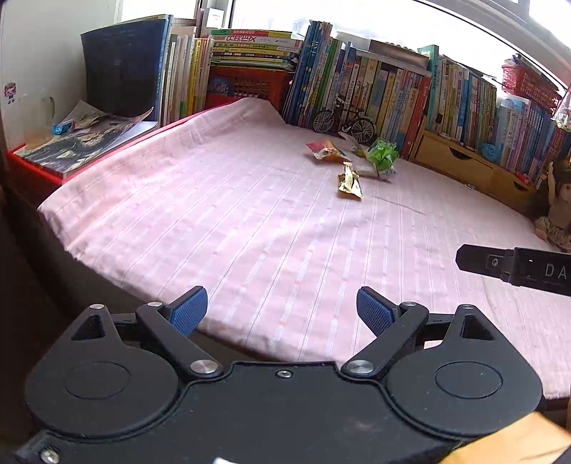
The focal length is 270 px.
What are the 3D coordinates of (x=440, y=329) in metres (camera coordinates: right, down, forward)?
(0.060, 0.040, 0.084)

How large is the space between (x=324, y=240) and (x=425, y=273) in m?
0.136

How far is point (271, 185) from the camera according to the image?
0.392m

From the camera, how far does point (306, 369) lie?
0.196 ft

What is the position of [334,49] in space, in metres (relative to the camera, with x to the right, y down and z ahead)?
(0.127, -0.443, 0.562)

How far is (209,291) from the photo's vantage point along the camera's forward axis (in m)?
0.229

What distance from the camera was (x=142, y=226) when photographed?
278mm

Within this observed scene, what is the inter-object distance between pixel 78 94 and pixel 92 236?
16.07 inches

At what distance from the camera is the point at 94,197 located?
0.874 ft

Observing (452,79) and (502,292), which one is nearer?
(502,292)

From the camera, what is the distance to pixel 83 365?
4.8 centimetres

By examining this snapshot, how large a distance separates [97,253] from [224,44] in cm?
63.2

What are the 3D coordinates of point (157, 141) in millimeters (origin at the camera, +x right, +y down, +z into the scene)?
(-196, -130, 366)

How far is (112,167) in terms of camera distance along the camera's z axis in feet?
0.961

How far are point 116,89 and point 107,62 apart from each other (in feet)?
0.221

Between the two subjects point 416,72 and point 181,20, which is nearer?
point 416,72

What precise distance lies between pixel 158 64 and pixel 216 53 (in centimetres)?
28.0

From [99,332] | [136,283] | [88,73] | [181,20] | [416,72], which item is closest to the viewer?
[99,332]

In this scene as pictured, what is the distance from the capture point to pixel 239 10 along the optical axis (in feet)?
2.470

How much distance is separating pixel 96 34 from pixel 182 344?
607 millimetres

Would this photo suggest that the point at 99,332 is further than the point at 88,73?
No

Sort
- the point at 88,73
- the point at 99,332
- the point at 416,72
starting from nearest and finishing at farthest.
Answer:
the point at 99,332 → the point at 88,73 → the point at 416,72

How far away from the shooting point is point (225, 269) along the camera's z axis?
25.3 cm
